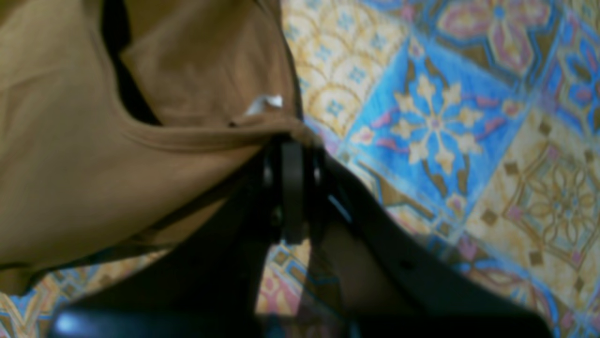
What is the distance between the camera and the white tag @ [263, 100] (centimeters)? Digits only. 15.5
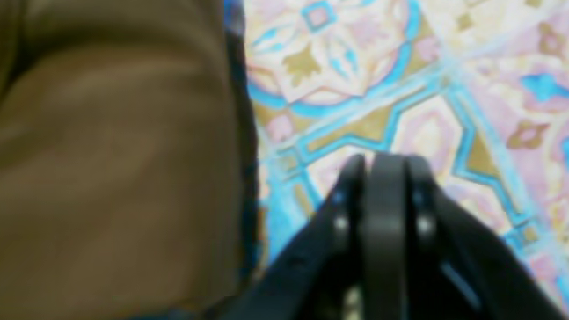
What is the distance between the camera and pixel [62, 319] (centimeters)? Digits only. 16.0
